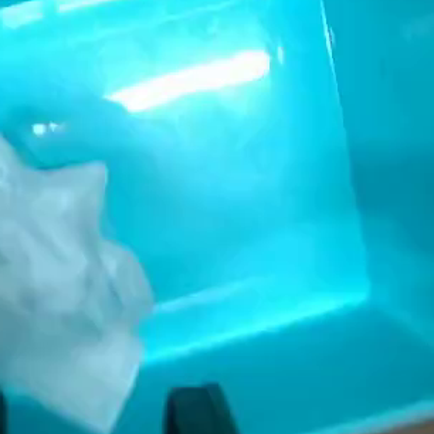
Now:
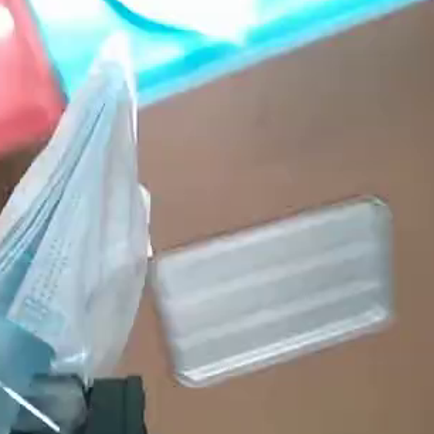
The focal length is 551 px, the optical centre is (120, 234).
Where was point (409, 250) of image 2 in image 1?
out of view
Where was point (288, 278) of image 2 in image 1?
out of view
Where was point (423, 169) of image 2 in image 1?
out of view
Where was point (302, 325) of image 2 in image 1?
out of view
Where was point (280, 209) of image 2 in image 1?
out of view
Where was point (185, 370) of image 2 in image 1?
out of view
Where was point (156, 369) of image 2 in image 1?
out of view
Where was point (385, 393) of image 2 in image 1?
out of view
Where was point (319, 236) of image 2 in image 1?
out of view
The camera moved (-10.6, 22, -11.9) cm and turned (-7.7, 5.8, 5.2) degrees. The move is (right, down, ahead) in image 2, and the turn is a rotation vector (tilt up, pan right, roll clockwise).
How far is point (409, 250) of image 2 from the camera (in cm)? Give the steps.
Match in image 1: out of view, so can't triangulate
Depth ≈ 56.1 cm
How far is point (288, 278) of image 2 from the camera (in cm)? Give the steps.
Match in image 1: out of view, so can't triangulate
Depth ≈ 54.4 cm
